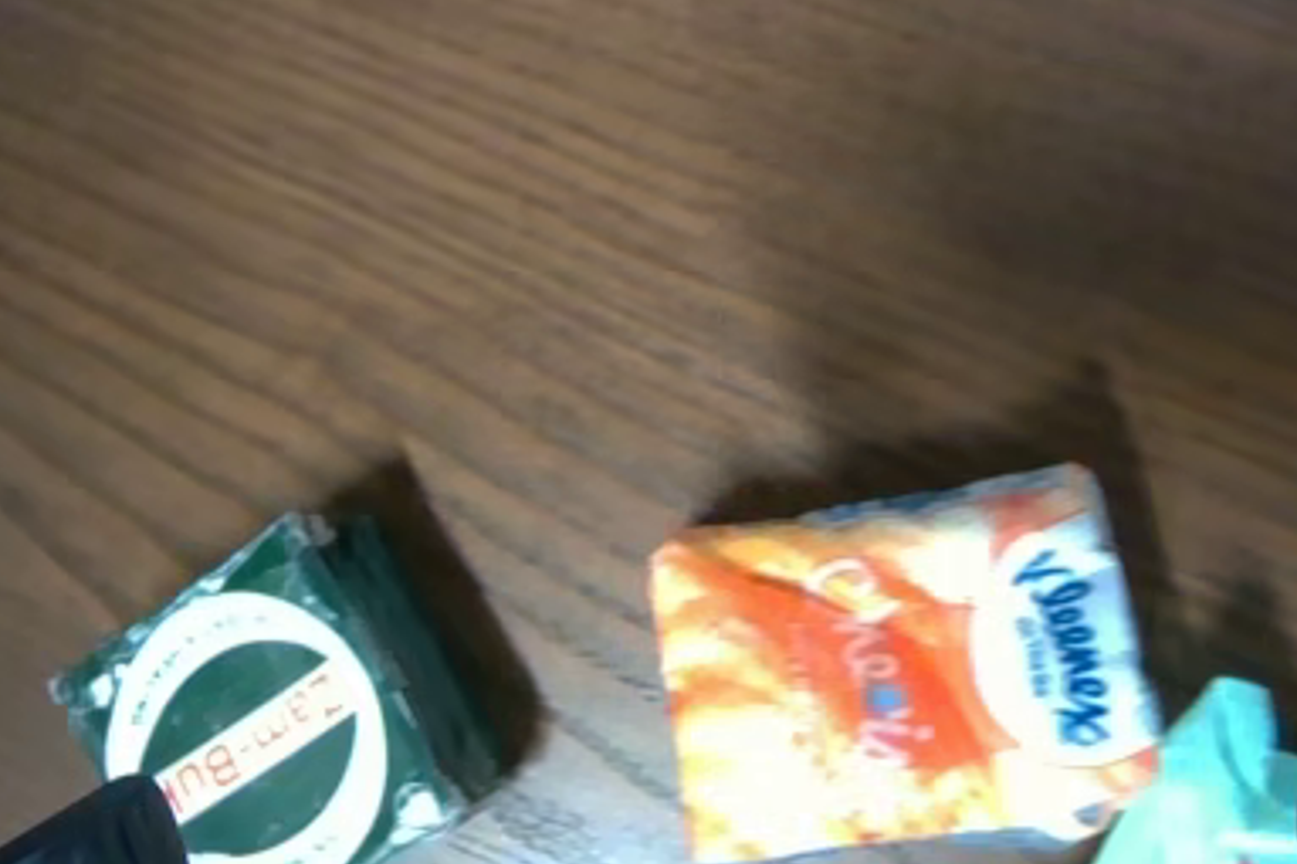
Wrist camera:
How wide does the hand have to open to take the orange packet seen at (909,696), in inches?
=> 2.0 inches.
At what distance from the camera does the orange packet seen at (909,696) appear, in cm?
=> 16.6 centimetres.
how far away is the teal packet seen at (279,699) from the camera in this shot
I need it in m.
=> 0.195 metres.
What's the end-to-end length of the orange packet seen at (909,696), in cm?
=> 7.1 centimetres.
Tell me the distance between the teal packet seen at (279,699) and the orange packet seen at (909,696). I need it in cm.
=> 11.0 centimetres.
